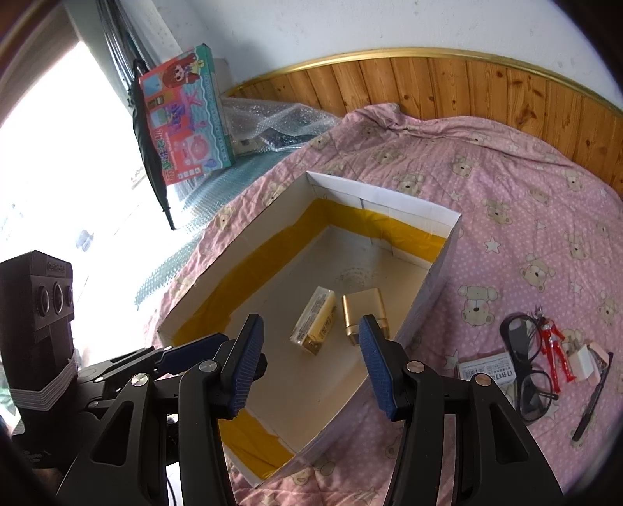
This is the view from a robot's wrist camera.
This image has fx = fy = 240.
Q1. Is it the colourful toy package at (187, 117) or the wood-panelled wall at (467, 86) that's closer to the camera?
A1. the wood-panelled wall

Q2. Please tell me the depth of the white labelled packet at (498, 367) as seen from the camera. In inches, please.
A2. around 7.1 inches

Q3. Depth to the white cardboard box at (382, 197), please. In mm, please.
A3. around 265 millimeters

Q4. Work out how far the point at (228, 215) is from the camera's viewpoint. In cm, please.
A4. around 52.1 centimeters

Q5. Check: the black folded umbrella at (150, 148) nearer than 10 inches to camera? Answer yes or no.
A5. no

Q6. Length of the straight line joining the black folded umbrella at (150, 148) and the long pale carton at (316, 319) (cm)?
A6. around 77.1 centimeters

